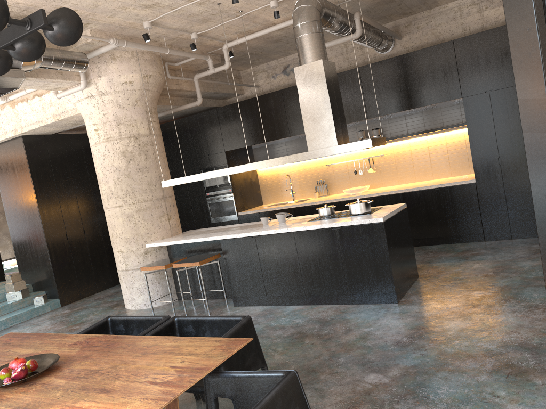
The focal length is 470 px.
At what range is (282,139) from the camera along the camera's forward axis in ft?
28.6

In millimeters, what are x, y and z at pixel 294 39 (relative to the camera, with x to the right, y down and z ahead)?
(363, -2855, 8155)

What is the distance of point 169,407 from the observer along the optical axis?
8.76ft

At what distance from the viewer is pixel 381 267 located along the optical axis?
507cm

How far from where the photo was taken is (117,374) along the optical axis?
8.24 ft

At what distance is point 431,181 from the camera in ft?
26.3

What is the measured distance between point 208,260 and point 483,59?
4.78 metres

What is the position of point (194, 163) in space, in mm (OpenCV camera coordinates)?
(-1595, -827, 9591)

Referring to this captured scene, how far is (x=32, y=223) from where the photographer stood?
823cm

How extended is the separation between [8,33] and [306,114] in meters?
3.68

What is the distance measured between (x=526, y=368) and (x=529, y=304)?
1.29m

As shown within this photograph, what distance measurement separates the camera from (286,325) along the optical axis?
507cm

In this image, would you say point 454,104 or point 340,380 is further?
point 454,104

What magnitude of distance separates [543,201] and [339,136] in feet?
16.4

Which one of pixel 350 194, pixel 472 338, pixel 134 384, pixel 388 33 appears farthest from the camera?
pixel 350 194

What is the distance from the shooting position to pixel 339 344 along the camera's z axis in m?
4.27

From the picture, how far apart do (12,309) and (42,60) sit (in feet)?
14.9

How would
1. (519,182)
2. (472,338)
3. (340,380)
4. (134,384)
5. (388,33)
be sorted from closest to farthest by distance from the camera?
(134,384), (340,380), (472,338), (519,182), (388,33)

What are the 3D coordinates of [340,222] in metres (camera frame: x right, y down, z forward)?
(0.75, 0.20, 5.23)

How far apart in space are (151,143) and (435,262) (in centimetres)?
440

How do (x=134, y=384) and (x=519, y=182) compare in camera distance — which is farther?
(x=519, y=182)

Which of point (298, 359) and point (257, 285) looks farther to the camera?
point (257, 285)

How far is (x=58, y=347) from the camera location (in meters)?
3.20
